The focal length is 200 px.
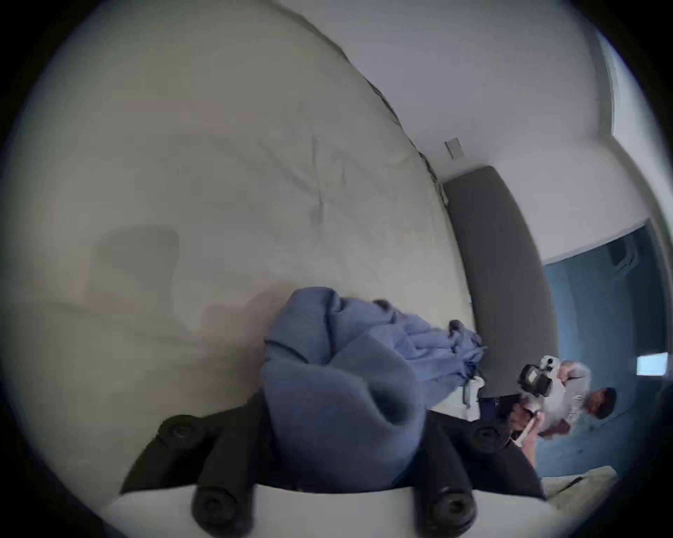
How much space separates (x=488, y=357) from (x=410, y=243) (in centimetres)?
94.6

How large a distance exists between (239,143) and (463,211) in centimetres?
142.2

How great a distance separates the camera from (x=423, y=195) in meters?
0.591

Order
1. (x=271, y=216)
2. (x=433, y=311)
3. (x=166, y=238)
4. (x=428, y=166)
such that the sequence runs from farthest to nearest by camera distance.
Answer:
1. (x=428, y=166)
2. (x=433, y=311)
3. (x=271, y=216)
4. (x=166, y=238)

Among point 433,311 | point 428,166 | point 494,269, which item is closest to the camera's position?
point 433,311

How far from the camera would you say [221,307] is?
90mm

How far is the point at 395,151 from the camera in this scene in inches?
19.32

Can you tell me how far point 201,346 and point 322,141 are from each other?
227 mm

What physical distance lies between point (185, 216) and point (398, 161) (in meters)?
0.514

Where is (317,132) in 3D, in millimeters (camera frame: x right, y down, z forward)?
(-22, -160, 197)

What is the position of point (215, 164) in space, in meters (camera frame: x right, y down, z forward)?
(-0.077, -0.067, 0.100)

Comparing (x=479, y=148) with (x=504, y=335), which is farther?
(x=479, y=148)

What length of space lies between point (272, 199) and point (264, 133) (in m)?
0.068

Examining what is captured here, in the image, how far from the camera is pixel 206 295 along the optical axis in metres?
0.086

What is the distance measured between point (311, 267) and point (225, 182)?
0.272 ft

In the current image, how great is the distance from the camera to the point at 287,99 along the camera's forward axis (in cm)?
17.1

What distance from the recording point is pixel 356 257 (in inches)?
7.38

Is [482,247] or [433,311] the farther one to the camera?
[482,247]

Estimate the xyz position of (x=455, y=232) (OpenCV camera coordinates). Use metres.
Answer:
(0.781, -0.245, 1.150)

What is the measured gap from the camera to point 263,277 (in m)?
0.113

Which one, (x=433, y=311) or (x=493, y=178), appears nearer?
(x=433, y=311)

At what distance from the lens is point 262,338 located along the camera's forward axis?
102 mm

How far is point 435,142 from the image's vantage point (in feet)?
3.499
